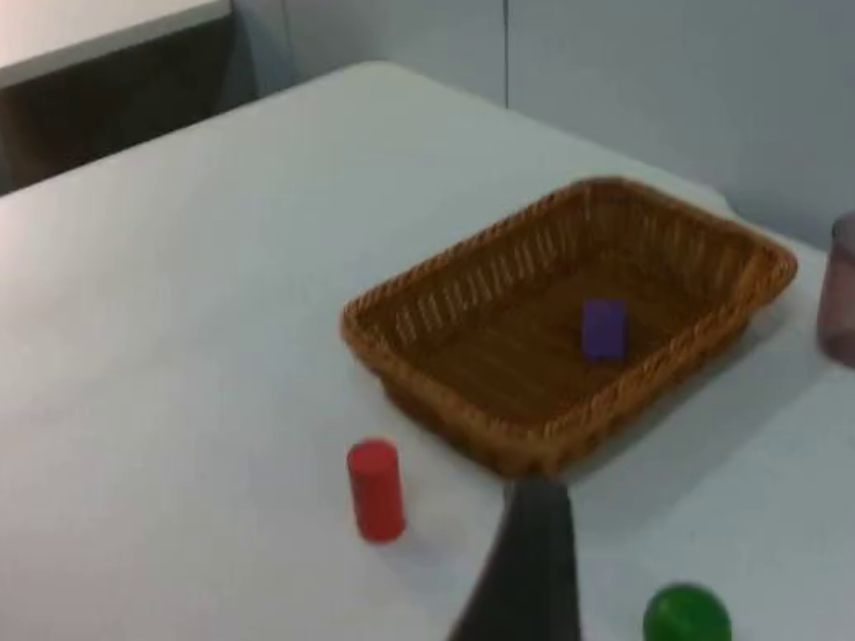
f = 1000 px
Scanned at equal distance, which of the block @ (600, 313) or the basket @ (469, 337) would fill fewer pixels of a time-of-flight sensor's image?
Answer:
The block.
Is it a mistake to try to cover the basket @ (469, 337) with a cloth cut exactly to the outline of the block @ (600, 313)?
Answer:
Yes.
The green ball @ (684, 612) would vanish from the frame earliest under a pan in which direction, right or left?
Answer:
Left.
